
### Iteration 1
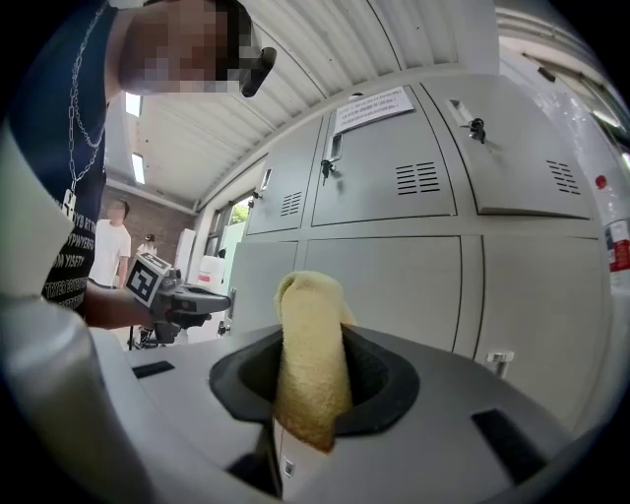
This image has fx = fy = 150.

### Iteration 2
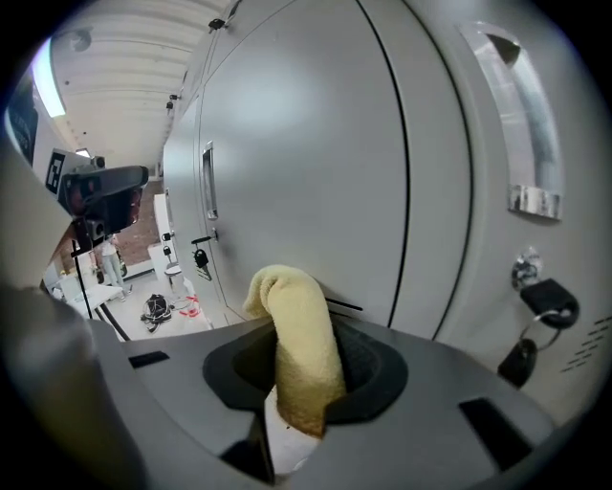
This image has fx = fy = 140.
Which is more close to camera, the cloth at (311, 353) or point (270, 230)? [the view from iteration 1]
cloth at (311, 353)
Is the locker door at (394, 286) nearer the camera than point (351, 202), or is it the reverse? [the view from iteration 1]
locker door at (394, 286)
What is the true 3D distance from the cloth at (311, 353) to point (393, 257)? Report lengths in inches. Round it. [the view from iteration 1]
7
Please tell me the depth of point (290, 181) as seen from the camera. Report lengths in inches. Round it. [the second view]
4
